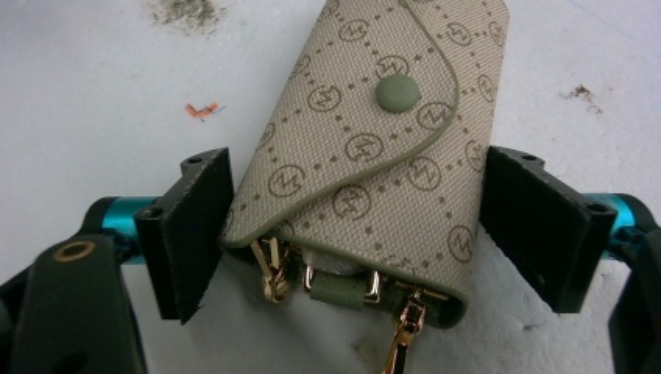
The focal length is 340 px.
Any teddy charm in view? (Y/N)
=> N
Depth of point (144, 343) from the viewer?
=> 85mm
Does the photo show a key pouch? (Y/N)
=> Y
